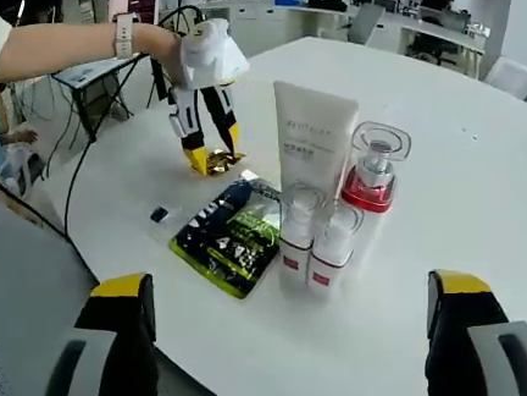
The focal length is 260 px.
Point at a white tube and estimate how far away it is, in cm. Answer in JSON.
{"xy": [315, 119], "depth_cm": 16.6}
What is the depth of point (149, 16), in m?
0.519
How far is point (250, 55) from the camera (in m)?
2.816
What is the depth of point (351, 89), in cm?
62.3
